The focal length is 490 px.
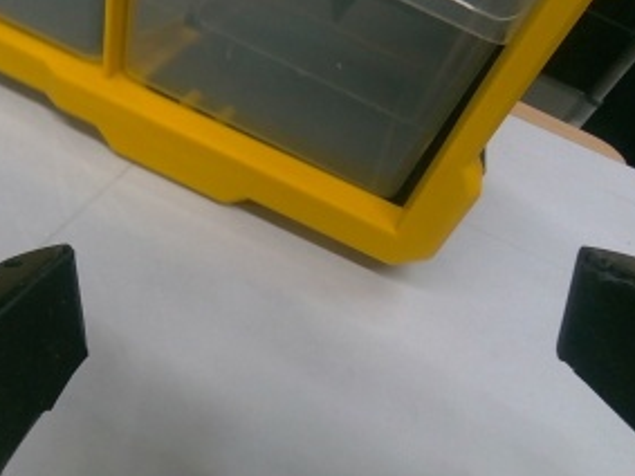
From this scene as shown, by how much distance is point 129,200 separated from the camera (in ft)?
0.567

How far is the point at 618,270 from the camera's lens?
84 millimetres

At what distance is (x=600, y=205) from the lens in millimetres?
294

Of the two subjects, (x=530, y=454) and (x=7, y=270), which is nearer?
(x=7, y=270)

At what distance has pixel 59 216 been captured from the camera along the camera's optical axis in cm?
15.8

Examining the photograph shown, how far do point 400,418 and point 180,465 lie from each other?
68 mm

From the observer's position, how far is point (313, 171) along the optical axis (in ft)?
0.583

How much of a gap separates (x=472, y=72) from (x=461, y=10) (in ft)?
0.072

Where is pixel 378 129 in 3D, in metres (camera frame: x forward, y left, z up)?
(0.165, -0.020, 0.036)

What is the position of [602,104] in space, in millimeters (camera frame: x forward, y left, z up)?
(1257, -697, 328)

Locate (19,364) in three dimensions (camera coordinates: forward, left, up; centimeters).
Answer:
(6.6, 4.3, -1.8)

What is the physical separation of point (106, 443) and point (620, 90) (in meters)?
1.412

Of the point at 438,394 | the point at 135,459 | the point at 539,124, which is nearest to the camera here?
the point at 135,459

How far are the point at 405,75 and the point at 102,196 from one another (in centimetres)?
11.1

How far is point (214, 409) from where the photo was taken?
0.434 feet

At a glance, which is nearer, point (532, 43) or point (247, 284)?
point (532, 43)

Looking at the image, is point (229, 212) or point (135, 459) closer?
point (135, 459)

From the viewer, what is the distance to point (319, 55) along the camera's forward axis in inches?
6.13

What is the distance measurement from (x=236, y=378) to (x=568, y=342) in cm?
8.8

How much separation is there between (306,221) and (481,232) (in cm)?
9.7

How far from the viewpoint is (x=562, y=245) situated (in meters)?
0.249

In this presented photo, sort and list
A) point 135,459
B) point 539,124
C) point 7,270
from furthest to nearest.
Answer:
point 539,124, point 135,459, point 7,270

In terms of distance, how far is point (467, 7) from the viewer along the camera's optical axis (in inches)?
5.04
